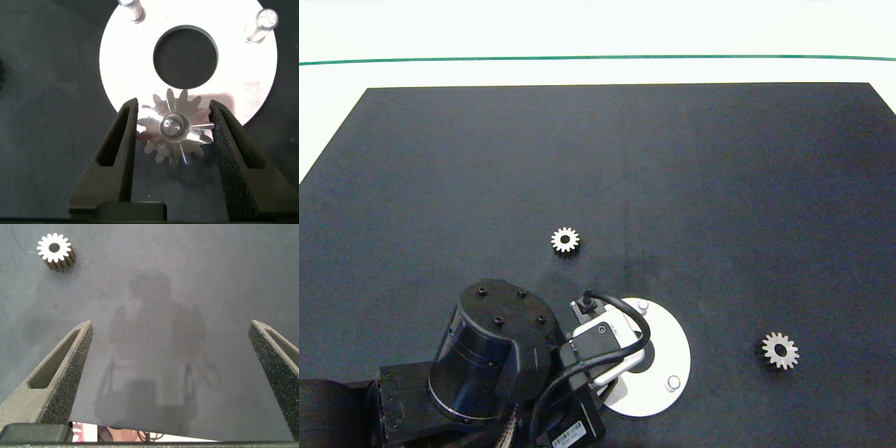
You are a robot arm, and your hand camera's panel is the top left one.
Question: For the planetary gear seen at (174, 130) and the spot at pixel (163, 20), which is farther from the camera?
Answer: the spot at pixel (163, 20)

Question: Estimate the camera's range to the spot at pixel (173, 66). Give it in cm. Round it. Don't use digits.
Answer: seventeen centimetres

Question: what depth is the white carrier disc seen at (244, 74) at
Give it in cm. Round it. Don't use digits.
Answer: fifteen centimetres

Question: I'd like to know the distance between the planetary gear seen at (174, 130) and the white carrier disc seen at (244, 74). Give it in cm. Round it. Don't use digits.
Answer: eight centimetres

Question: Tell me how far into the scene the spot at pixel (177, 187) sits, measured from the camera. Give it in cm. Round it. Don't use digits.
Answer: seventeen centimetres

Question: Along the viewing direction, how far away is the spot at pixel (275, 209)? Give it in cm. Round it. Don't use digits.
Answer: six centimetres

